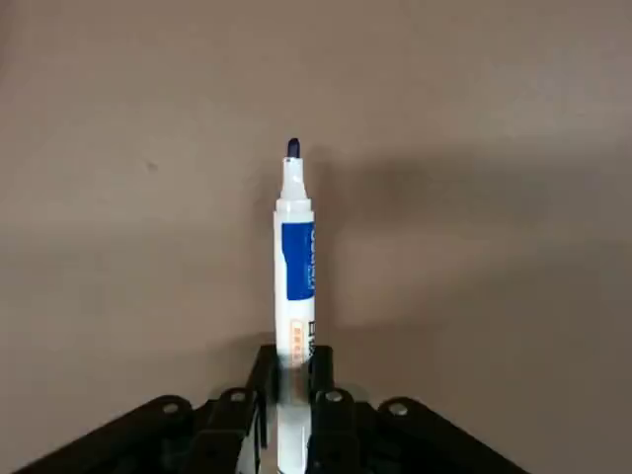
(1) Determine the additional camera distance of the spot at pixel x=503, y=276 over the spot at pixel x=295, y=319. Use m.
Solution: roughly 0.029 metres
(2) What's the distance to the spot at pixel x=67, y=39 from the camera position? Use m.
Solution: roughly 0.156 metres
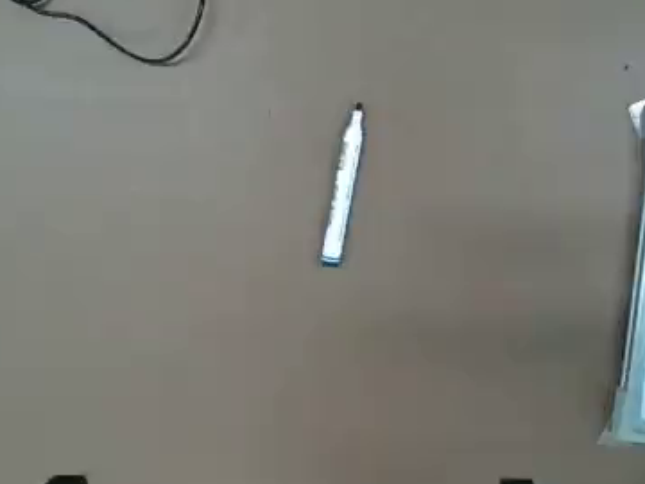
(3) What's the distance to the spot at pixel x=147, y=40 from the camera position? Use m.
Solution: roughly 0.572 metres
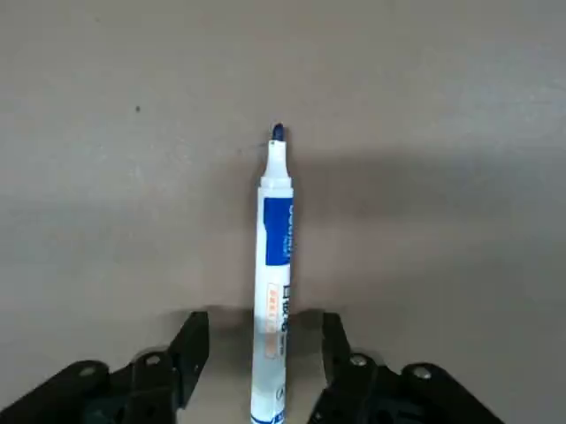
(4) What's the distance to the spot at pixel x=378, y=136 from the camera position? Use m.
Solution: roughly 0.147 metres
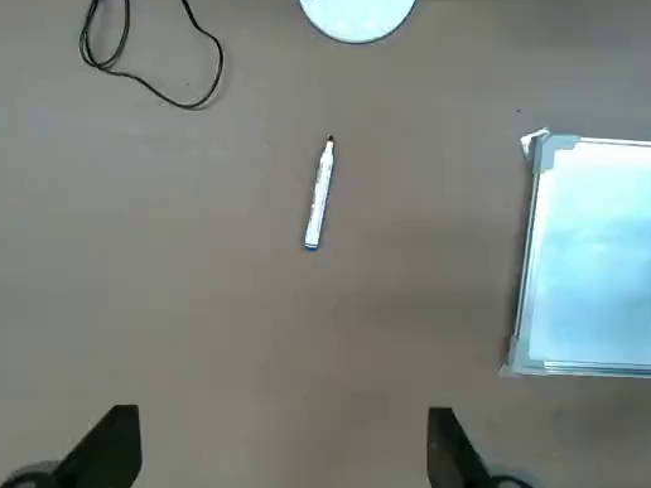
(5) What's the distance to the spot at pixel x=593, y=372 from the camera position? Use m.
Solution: roughly 0.624 metres
